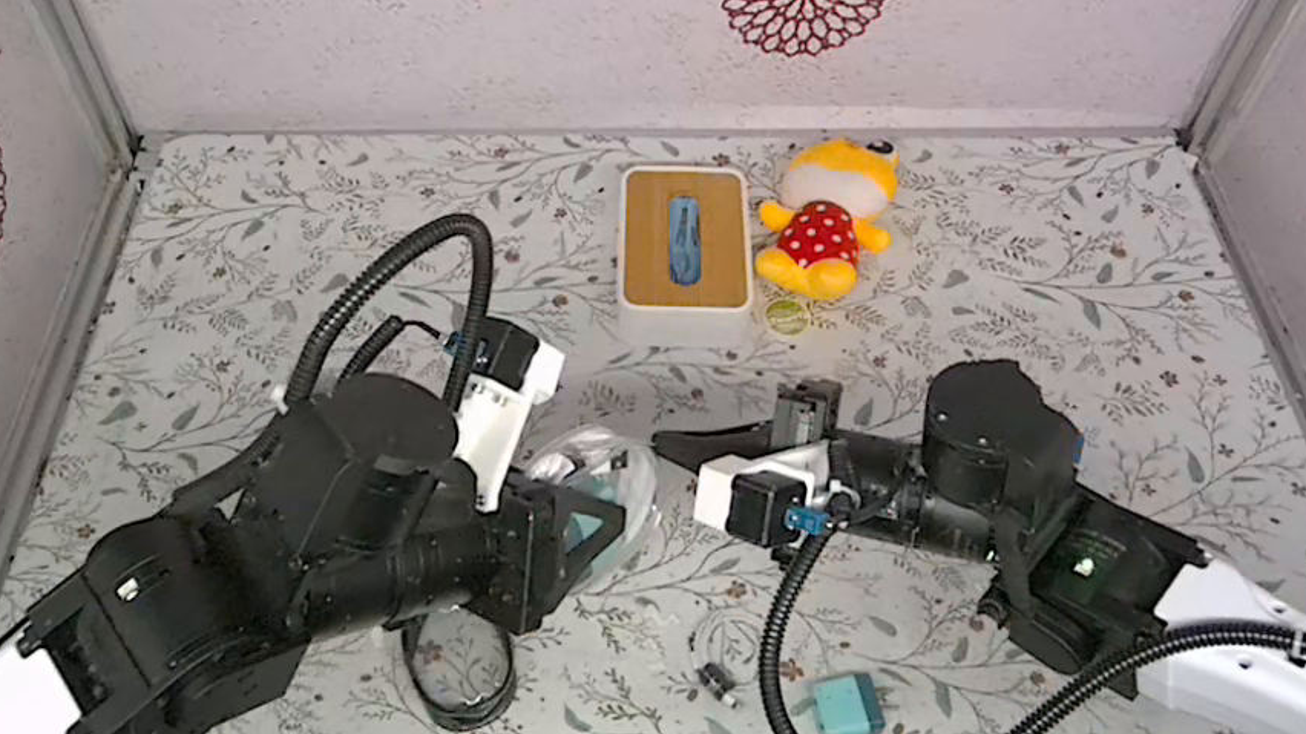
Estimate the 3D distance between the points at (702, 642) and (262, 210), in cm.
62.7
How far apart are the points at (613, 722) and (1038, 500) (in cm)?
43.3
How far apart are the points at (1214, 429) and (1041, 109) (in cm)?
40.9
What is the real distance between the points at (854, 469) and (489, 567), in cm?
20.3
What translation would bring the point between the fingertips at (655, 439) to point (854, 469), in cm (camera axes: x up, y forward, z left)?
-0.6, -6.2, -10.5
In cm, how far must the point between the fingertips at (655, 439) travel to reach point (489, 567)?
15.3
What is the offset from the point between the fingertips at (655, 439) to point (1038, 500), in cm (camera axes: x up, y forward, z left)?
-0.8, -13.0, -17.9
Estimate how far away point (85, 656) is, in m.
0.435
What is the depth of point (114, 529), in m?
0.474
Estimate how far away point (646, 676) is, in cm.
87.4
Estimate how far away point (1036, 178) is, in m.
1.213
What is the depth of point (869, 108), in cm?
127.3
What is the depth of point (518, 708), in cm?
86.0
